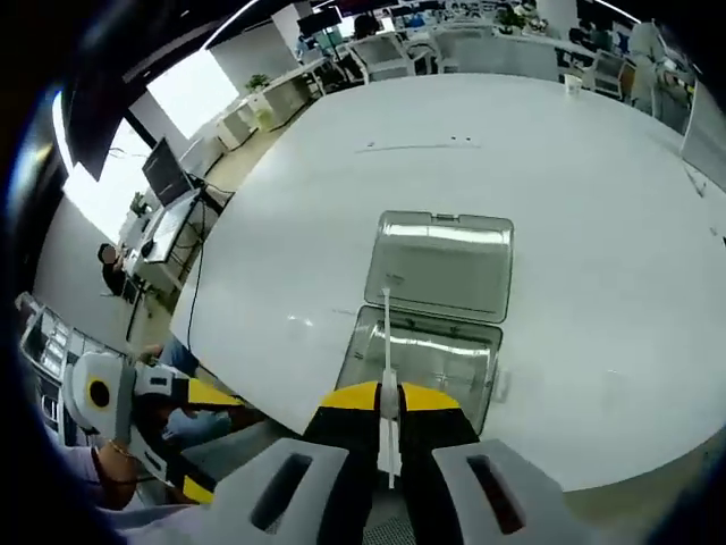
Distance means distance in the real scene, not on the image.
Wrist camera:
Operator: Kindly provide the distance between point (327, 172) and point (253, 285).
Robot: 0.315 metres
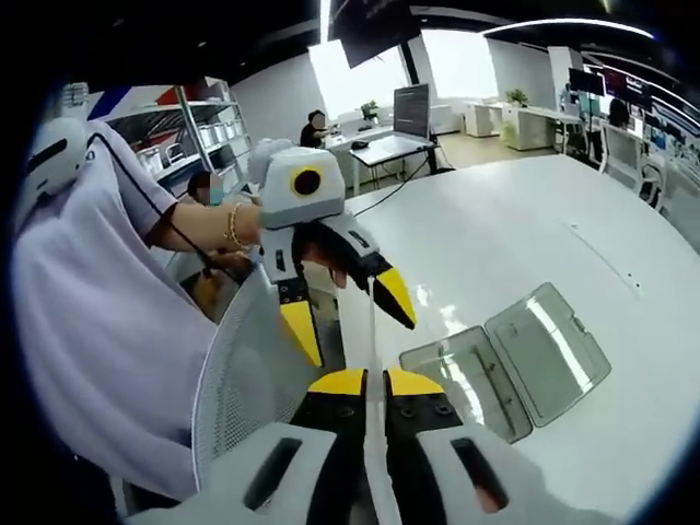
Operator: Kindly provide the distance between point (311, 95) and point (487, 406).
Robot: 4.762 metres
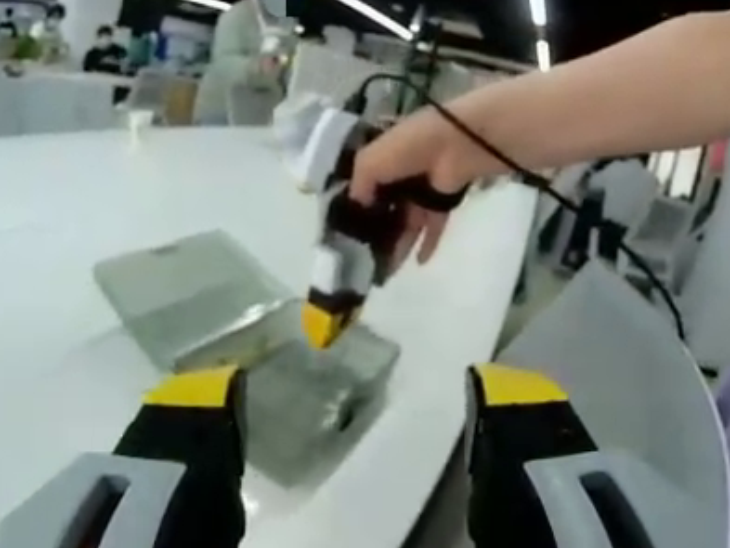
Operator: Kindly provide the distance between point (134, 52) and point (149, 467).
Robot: 4.309 metres
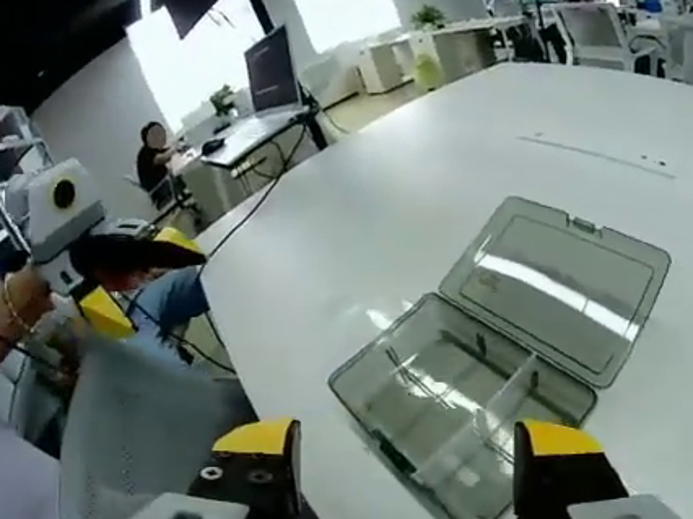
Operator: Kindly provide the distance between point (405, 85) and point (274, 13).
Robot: 2.194 metres
